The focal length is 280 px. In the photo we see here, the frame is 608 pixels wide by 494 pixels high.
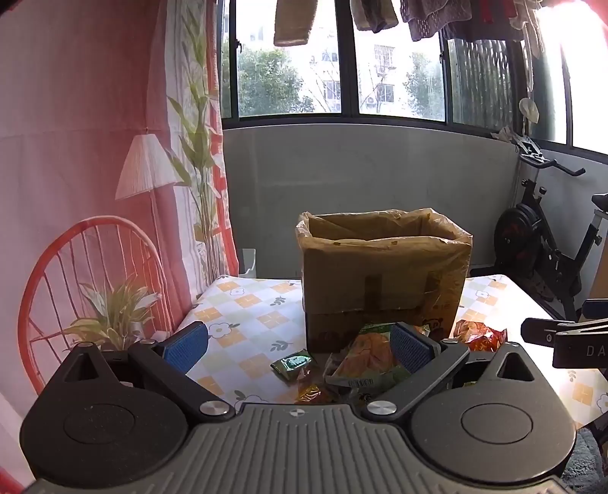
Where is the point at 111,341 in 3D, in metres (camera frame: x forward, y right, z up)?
(0.395, -0.317, -0.143)

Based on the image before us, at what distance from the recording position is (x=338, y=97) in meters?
1.594

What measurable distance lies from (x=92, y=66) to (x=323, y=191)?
58.98 inches

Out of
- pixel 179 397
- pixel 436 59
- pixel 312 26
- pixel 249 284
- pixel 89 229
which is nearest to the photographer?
pixel 179 397

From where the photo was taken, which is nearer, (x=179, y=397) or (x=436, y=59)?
(x=179, y=397)

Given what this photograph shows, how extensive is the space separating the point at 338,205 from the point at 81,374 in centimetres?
173.6

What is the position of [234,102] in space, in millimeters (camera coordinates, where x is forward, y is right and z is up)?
(1558, -393, 966)

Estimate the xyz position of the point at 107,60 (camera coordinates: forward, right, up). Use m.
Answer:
(0.314, -0.326, 0.337)

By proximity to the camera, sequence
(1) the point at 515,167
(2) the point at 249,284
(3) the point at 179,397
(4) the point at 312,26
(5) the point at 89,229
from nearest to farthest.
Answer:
(3) the point at 179,397 → (5) the point at 89,229 → (2) the point at 249,284 → (4) the point at 312,26 → (1) the point at 515,167

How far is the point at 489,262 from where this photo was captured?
1897 millimetres

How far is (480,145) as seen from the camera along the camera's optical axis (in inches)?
62.30

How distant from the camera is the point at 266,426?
0.055m

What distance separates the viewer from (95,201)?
14.16 inches

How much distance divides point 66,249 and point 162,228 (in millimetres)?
289

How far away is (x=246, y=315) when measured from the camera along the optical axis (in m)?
0.641

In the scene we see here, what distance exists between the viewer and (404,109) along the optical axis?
5.338 ft

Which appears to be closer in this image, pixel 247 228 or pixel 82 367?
pixel 82 367

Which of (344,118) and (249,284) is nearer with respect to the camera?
(249,284)

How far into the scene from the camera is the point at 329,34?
4.643 feet

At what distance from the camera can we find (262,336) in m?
0.569

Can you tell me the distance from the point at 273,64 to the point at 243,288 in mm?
1488

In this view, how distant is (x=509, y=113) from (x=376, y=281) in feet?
7.806

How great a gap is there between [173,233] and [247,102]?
1.309 metres
